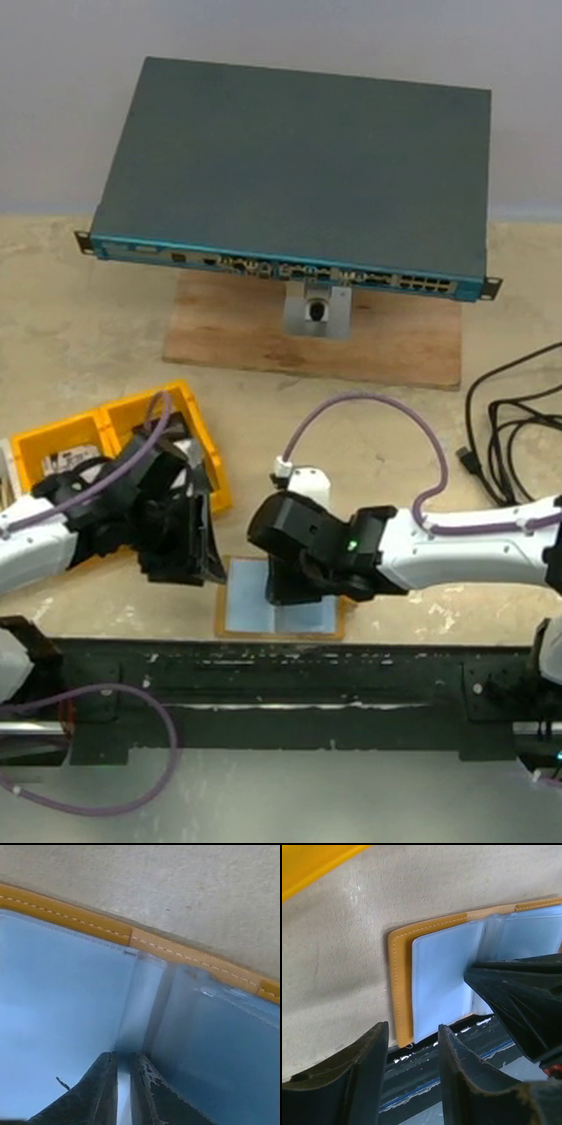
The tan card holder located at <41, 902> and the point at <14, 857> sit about 1.7 cm from each other.
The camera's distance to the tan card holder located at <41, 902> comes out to 13.8 cm.
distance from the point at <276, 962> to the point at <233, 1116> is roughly 5.3 cm
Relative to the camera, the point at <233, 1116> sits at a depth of 13.8 cm.
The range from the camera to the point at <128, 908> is 13.1 cm.
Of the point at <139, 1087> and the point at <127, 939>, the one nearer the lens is the point at <139, 1087>.
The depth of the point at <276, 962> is 12.2 cm.
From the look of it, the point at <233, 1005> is 12.6 cm from the camera.
